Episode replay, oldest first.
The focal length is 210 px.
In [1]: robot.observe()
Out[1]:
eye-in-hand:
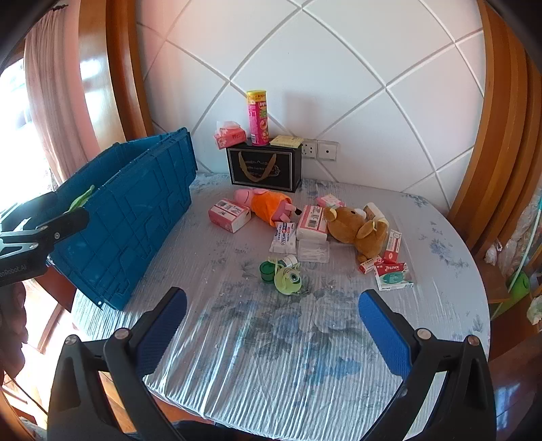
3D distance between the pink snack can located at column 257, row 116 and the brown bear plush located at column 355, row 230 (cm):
49.4
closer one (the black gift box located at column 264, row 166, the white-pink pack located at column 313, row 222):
white-pink pack
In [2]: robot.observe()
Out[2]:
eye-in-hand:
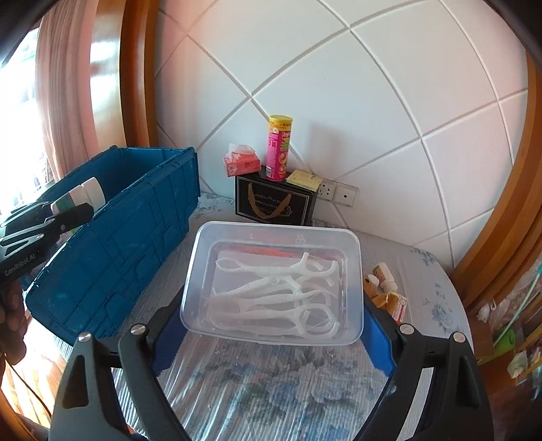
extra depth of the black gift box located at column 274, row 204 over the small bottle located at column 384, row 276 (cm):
13.3
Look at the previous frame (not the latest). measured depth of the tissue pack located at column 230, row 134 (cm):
71.9
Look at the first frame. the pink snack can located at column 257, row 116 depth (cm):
64.7
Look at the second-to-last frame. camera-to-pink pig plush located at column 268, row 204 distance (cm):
62.0
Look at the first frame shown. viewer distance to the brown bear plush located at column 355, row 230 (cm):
52.8
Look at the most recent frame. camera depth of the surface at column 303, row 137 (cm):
66.6
